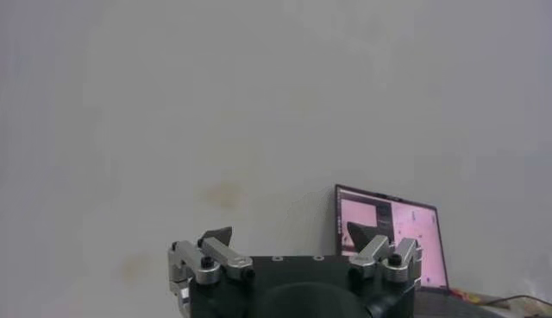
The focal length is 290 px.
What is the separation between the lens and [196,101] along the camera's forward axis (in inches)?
26.83

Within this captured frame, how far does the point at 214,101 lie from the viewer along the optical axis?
0.696 metres

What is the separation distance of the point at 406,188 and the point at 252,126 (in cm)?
50.7

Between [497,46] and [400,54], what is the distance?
0.474 m

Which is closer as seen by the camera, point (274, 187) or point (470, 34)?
point (274, 187)

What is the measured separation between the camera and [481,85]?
3.348 feet

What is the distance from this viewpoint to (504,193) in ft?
3.319

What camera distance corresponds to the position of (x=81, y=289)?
562 millimetres

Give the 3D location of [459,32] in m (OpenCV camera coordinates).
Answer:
(0.645, -0.469, 1.002)

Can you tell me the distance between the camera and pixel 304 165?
2.475 feet

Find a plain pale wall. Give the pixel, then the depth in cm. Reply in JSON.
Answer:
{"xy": [216, 104], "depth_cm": 69.6}

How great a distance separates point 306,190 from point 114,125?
0.478m

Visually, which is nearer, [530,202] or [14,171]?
[14,171]

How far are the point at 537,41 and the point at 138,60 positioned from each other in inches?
58.56

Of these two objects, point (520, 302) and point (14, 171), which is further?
point (520, 302)

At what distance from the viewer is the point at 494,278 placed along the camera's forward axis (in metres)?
0.943

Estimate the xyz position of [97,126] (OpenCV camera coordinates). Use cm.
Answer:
(-38.9, -8.1, 60.8)

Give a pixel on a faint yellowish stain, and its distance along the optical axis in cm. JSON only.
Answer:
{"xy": [225, 194], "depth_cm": 67.8}

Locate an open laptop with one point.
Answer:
(390, 234)

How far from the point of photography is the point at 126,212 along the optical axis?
0.605 m
